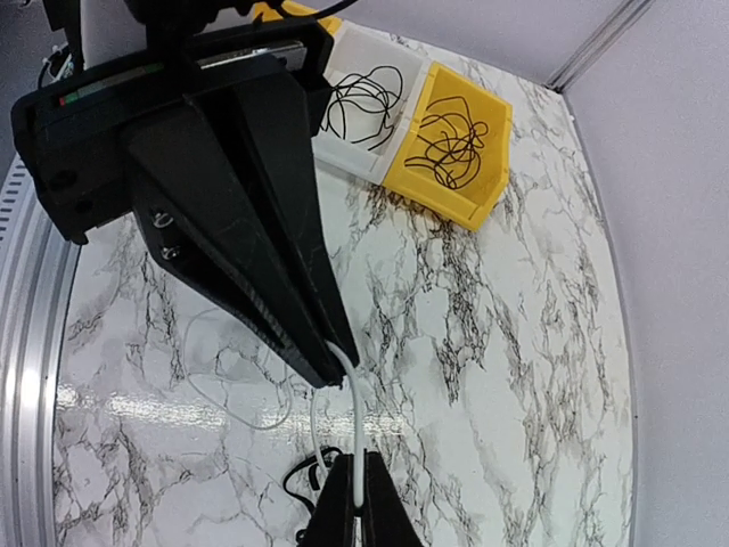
From where the picture was taken, point (390, 227) is about 424 mm away.
The real-world distance between point (155, 498) and point (669, 376) is approximately 639 mm.
Seen from the camera, point (475, 476) lies at a depth of 358 mm.
Between point (369, 174) and point (390, 227), the distance is 62 mm.
From the camera's viewpoint, the farther of point (155, 498) and point (669, 376) is point (669, 376).
Out of point (369, 174) and point (662, 219), closest to the camera is point (369, 174).
Between point (84, 237) and point (662, 219), the distance is 660 mm.
From where the picture was taken, point (84, 237) is about 113 mm away.
